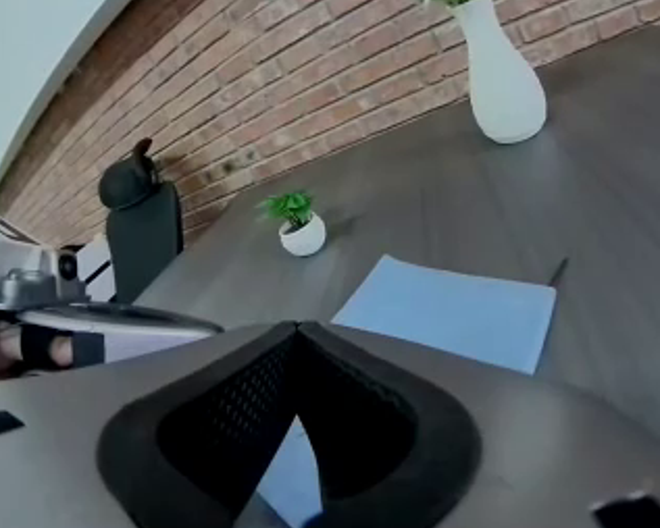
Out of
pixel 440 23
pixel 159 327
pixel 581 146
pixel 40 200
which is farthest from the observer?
pixel 40 200

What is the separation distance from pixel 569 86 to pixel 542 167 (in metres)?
0.267

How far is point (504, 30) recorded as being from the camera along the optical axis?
0.521 metres

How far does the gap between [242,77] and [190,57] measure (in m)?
0.178

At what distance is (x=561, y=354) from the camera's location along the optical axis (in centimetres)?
18.4

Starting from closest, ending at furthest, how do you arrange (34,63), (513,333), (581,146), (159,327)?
(159,327) < (513,333) < (581,146) < (34,63)

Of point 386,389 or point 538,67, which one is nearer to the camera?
point 386,389

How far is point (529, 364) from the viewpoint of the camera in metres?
0.184

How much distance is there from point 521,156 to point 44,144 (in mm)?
1741

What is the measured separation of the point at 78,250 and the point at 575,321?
141.5 centimetres

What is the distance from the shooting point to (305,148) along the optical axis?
0.808 m

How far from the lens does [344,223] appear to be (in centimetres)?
46.2

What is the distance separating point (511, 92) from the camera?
0.347m

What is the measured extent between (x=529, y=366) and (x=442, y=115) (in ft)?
1.965

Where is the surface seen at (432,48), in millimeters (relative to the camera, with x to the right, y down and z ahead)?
(244, -468, 582)

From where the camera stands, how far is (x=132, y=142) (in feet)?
3.035

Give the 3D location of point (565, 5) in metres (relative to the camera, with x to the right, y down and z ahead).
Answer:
(0.545, -0.518, 0.452)

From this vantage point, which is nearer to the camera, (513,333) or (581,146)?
(513,333)

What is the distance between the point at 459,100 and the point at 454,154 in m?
0.295

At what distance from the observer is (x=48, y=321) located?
5.37 inches

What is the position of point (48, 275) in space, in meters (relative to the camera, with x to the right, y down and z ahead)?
(-0.179, 0.019, 0.165)

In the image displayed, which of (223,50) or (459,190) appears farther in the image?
(223,50)

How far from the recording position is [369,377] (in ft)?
0.276
